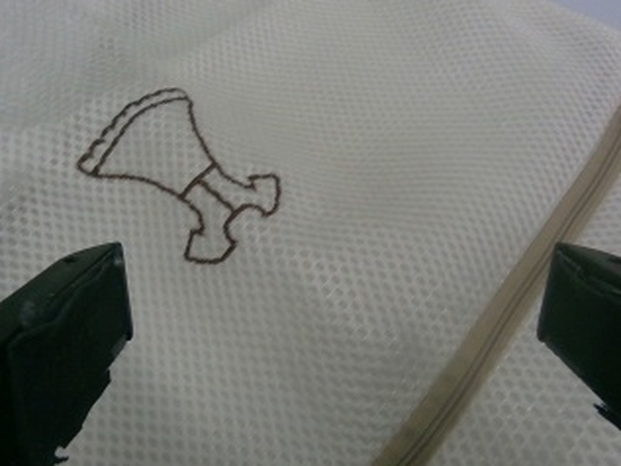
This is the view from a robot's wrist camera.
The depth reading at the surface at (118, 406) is 13.2 cm.
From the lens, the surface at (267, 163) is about 16.8 cm away.
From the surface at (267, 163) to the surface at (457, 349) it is 9.7 cm.
